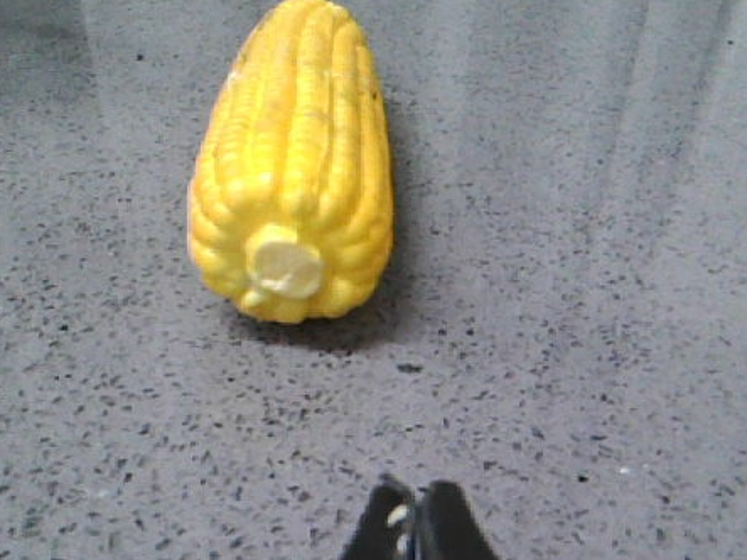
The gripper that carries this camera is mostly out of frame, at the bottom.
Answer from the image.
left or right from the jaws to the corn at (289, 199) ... left
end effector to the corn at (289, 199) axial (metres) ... 0.080
